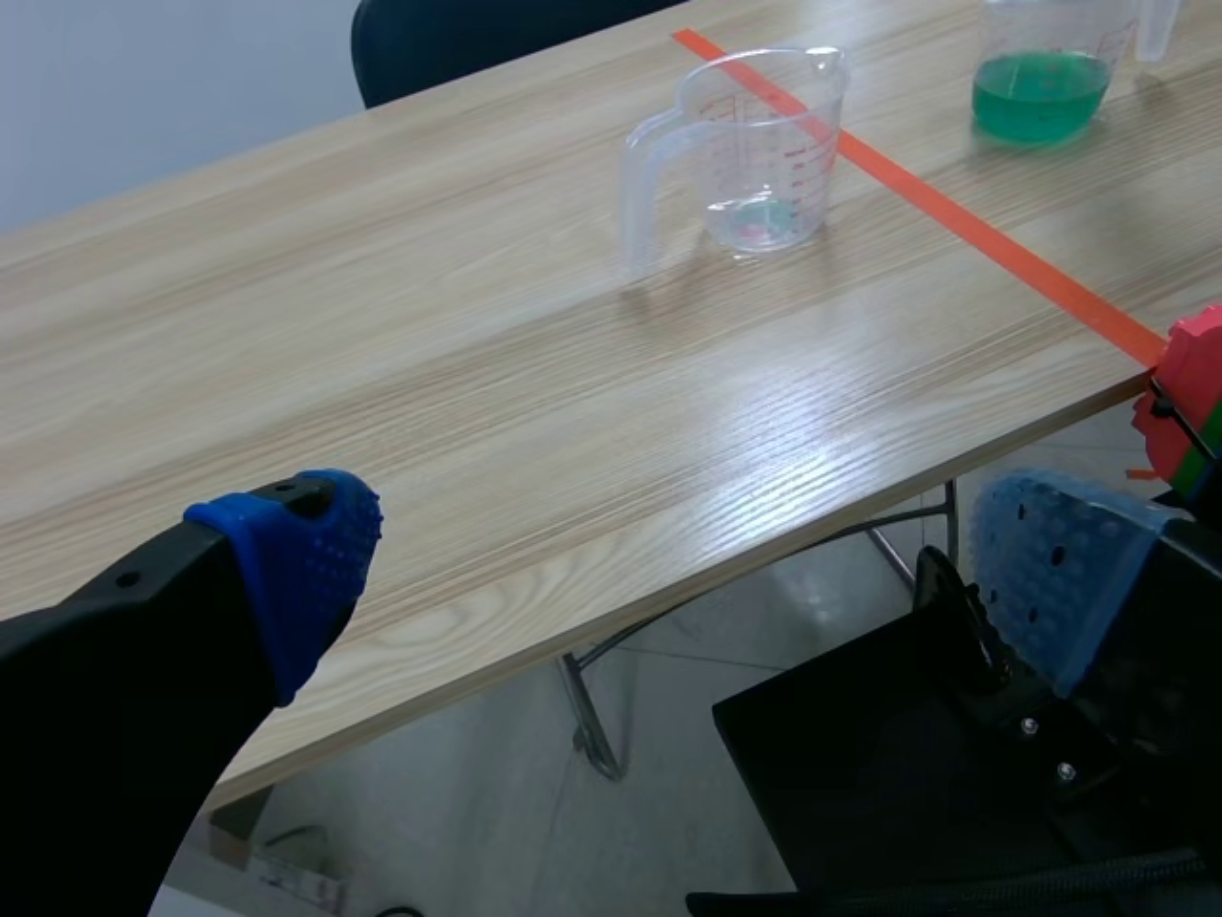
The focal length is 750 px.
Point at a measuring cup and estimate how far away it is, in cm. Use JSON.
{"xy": [778, 153], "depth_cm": 38.9}
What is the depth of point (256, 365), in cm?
45.5
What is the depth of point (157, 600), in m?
0.074
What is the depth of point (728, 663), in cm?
105.9
